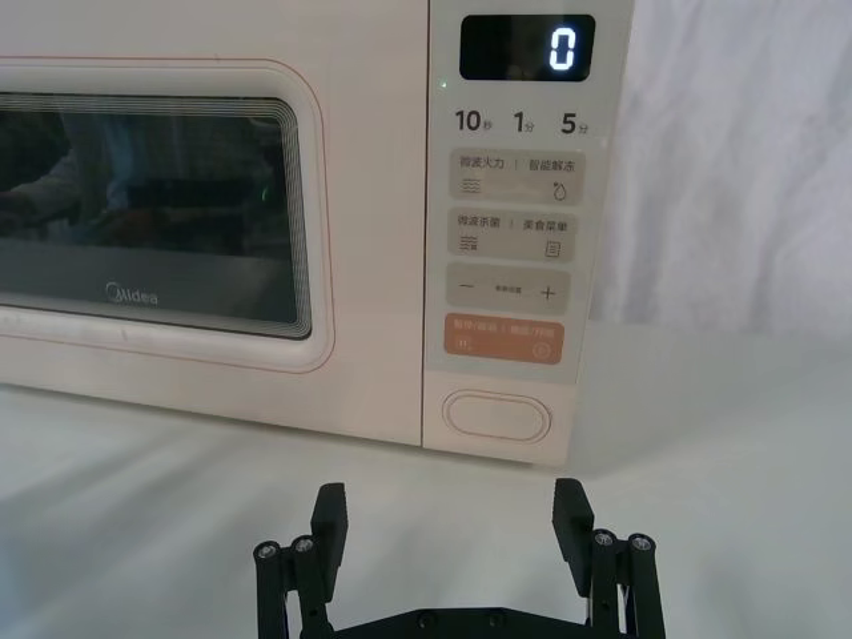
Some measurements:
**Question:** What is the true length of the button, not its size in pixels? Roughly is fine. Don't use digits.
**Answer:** two inches

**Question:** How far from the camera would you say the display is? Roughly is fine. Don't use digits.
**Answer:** eight inches

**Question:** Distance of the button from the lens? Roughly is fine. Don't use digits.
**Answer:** eleven inches

